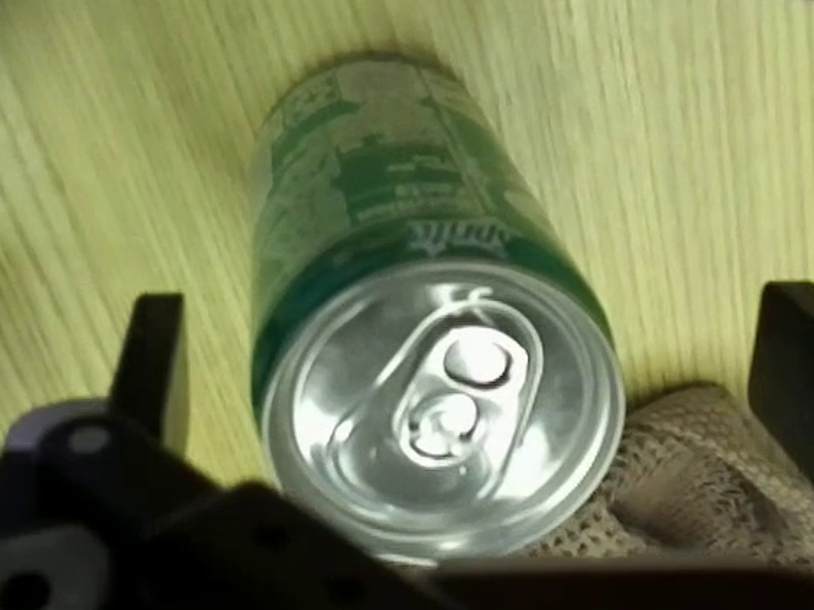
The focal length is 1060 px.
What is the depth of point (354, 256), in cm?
15.4
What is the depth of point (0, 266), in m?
0.26
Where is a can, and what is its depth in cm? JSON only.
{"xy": [433, 357], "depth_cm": 15.2}
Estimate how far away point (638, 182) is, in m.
0.26
